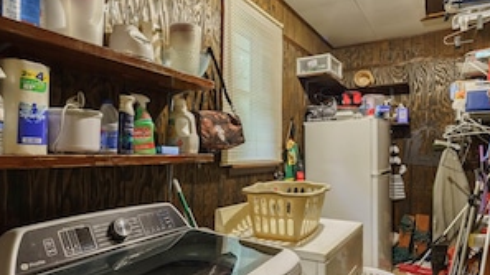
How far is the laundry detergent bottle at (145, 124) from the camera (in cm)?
132.2
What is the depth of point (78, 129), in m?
1.029
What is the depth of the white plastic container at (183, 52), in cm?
149.1
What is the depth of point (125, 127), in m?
1.274
